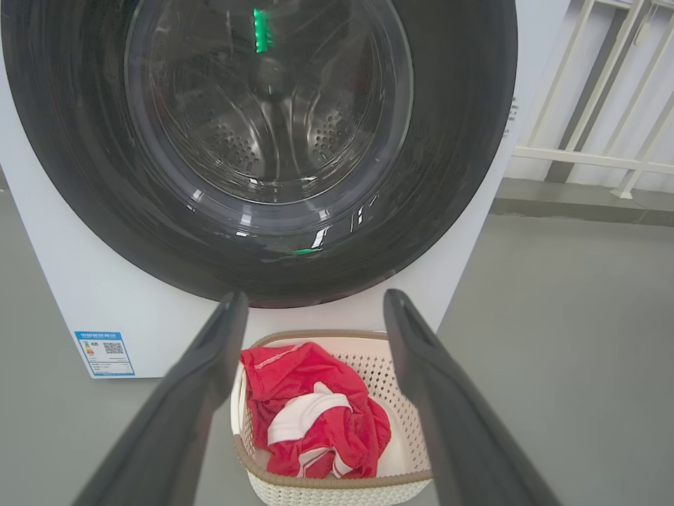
Which is nearer to us in this shot, the spot at pixel (670, 62) or the spot at pixel (323, 436)? spot at pixel (323, 436)
Compute the depth of the spot at pixel (568, 142) in camera coordinates. I need it in millimeters. Digits only. 1560
I want the one farther from the camera, the spot at pixel (58, 220) or the spot at pixel (653, 318). spot at pixel (653, 318)
Which is the more faraway one, the spot at pixel (585, 472) or the spot at pixel (566, 257)? spot at pixel (566, 257)
How far apart, point to point, are the spot at pixel (566, 257) and the spot at pixel (568, 142), in millimeters? Digits only. 634
If you stretched a string from the spot at pixel (585, 472) straight to the spot at pixel (670, 62), how long would it be, in millimeters? Digits only. 1711
Roughly how far is the spot at pixel (323, 436) from the spot at pixel (653, 318) in the actual scene, in millimeters? Digits only. 1084
